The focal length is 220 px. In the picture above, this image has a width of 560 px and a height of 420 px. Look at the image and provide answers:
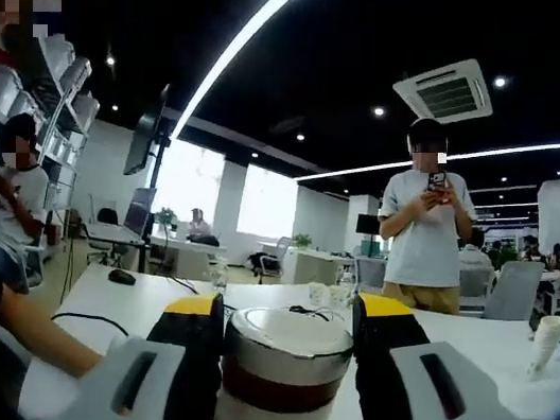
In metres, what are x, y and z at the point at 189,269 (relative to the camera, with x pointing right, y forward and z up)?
(-1.012, 2.298, -0.681)

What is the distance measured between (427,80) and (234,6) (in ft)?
6.734

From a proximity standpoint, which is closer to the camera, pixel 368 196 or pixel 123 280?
pixel 123 280

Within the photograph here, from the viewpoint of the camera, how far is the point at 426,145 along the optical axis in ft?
3.074

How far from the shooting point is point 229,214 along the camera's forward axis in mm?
4531

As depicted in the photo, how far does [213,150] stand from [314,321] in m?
4.812

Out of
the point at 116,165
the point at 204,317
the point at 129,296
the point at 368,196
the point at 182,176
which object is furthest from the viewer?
the point at 368,196

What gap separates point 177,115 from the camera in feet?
11.105

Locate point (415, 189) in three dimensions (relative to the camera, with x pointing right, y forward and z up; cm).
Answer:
(67.8, 97.1, 9.5)

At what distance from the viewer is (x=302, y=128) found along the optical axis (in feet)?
12.132

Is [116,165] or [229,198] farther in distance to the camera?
[229,198]

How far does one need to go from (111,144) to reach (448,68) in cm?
513.9

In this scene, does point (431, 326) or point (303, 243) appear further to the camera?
point (303, 243)

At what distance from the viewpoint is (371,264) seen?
2.048m

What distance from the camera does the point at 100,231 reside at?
0.747 metres

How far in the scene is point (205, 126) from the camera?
3.759 metres

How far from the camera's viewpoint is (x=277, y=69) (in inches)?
94.59

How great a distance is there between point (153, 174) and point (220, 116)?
122.67 inches

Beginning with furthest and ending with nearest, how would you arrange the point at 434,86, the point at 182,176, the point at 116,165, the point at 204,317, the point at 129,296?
the point at 182,176 > the point at 116,165 > the point at 434,86 > the point at 129,296 > the point at 204,317

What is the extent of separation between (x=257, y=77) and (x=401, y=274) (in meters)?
2.802

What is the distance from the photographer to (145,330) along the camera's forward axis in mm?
358

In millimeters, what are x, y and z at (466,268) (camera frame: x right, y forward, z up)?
(1689, 1462, -576)

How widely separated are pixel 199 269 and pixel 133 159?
5.527 feet
